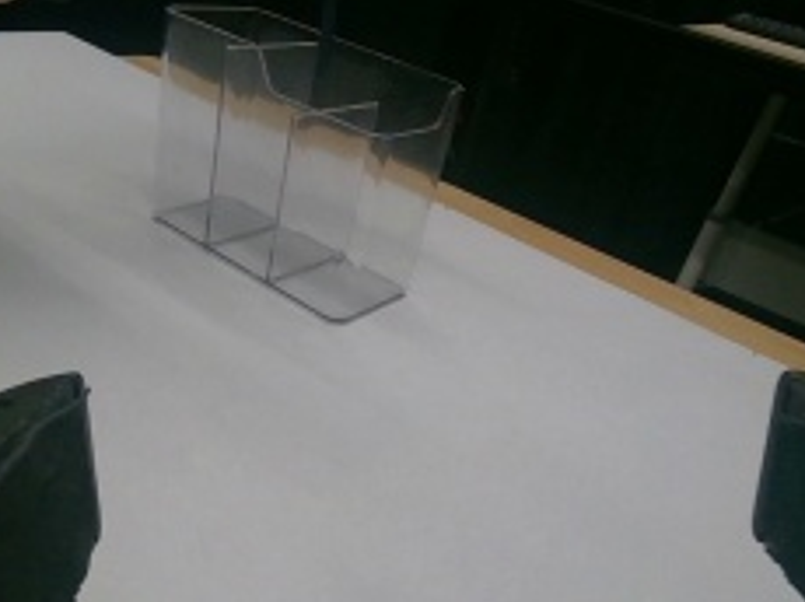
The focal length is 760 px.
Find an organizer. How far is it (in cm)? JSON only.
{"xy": [309, 124], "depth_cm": 30.2}
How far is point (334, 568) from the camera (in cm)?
21.9
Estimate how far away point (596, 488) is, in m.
0.277
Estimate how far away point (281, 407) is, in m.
0.277
